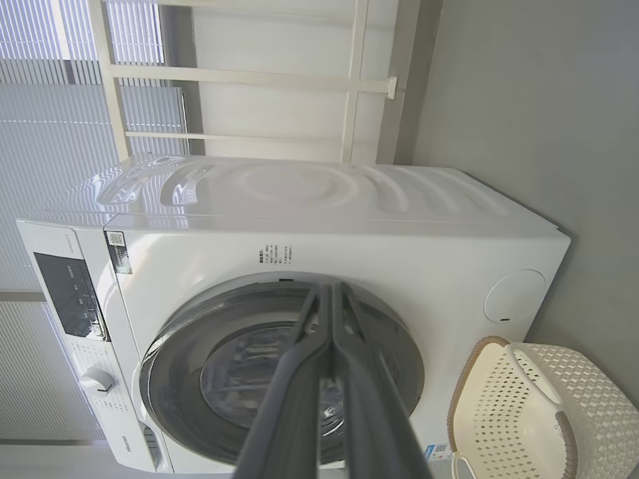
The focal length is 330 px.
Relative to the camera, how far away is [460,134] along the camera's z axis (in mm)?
840

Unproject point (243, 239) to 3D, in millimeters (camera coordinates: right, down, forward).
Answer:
(-98, 1, 424)

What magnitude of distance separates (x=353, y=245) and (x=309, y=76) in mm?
774

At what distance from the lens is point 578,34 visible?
0.48 meters

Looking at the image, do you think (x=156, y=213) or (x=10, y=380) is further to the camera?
(x=10, y=380)

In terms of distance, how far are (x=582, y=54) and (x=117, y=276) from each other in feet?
2.46

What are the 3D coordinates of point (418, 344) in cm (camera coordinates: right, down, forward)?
(16.4, 17.4, 53.7)

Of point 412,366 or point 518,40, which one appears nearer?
point 412,366

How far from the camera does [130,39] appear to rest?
40.12 inches

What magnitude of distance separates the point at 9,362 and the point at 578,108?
249.8 cm

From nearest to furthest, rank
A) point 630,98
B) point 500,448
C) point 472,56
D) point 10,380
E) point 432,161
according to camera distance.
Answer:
point 630,98, point 500,448, point 472,56, point 432,161, point 10,380

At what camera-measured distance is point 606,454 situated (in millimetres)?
330

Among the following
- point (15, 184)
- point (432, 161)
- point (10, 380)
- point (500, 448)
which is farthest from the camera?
point (10, 380)

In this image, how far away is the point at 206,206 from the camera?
1.587 feet

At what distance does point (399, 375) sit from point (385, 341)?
8.1 cm

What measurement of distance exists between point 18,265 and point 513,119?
6.283 feet

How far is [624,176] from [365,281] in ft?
1.20

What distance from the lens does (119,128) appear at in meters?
1.06

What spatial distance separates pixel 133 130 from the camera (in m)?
1.11

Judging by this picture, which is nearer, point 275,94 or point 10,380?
point 275,94

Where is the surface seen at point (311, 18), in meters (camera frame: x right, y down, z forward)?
(-0.023, -0.698, 1.017)

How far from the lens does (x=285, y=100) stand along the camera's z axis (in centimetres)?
107.8

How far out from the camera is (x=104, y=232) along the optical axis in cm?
41.9
